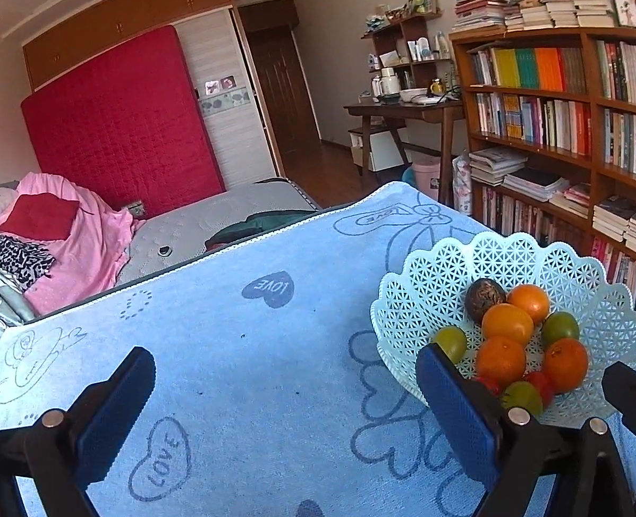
Between point column 104, row 494 and point column 162, row 6, the object deeper in the scene is point column 162, row 6.
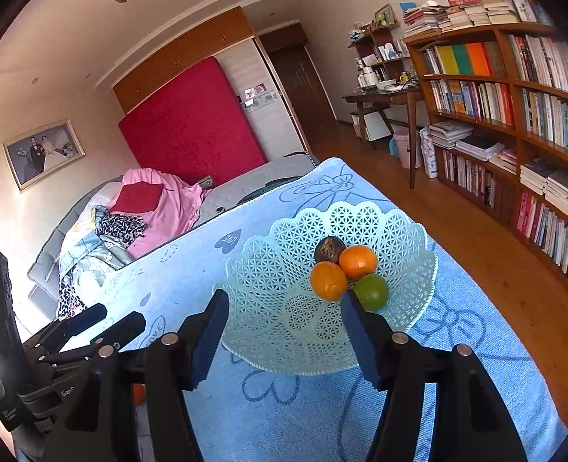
Between point column 218, row 362 and point column 157, row 58, the object deeper in the scene is point column 157, row 58.
